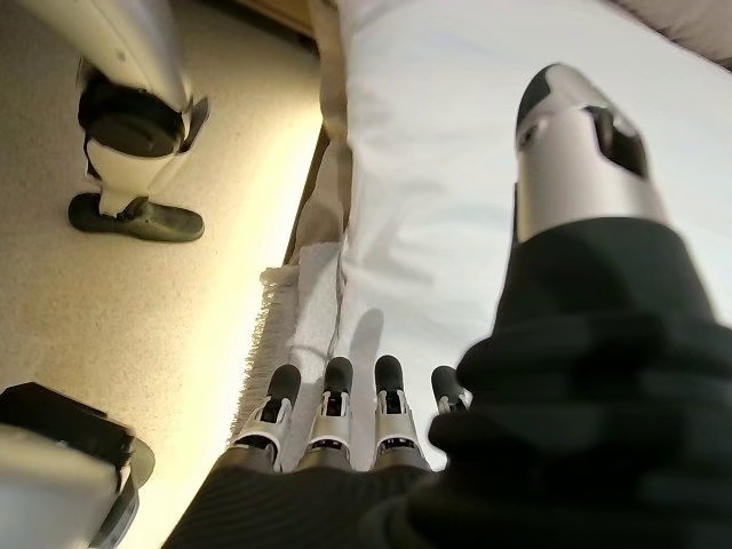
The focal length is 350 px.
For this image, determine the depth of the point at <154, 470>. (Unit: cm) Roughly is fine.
42 cm
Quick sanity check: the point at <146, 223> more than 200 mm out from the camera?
yes
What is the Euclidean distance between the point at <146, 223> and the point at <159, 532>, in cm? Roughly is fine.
39 cm
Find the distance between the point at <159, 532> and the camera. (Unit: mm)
394 mm
